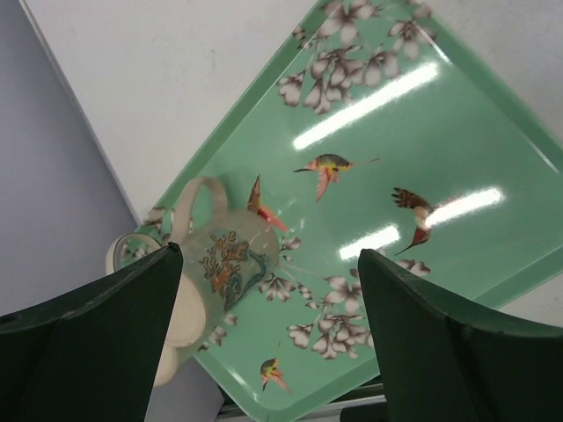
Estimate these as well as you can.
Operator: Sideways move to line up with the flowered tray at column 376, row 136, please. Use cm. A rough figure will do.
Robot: 9 centimetres to the right, roughly.
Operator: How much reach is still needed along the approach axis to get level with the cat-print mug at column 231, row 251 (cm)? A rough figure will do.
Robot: Looks like 9 centimetres.
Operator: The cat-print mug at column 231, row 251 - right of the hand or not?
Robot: No.
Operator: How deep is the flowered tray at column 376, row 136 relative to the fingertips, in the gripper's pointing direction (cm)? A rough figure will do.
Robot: That'd be 18 centimetres.
